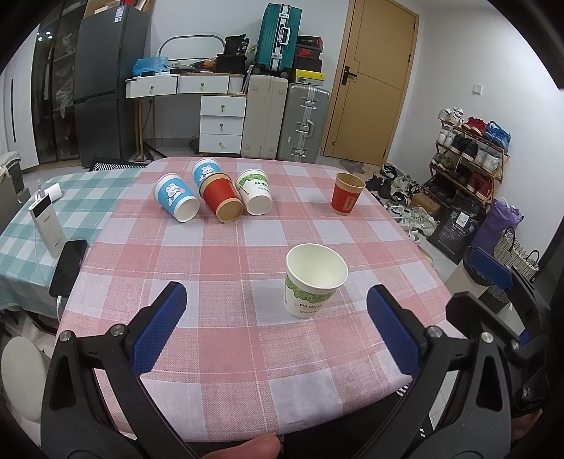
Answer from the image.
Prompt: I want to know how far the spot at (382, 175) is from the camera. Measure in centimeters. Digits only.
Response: 218.4

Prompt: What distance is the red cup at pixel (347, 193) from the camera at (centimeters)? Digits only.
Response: 48.0

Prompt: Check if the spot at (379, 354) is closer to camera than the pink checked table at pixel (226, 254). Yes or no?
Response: Yes.

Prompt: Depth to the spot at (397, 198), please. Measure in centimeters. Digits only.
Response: 152.2

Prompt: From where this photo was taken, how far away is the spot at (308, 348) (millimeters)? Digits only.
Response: 252

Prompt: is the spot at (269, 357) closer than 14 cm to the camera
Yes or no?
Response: No.

